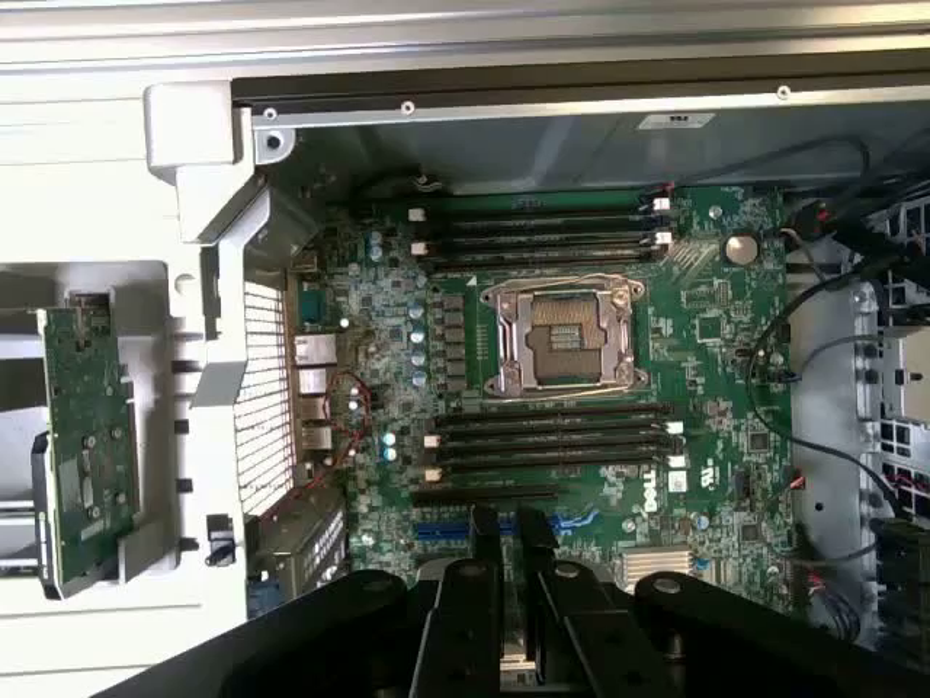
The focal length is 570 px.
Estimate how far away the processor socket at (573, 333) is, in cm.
35.6
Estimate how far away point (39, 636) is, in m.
0.38
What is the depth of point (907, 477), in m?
0.34
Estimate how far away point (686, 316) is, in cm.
35.8
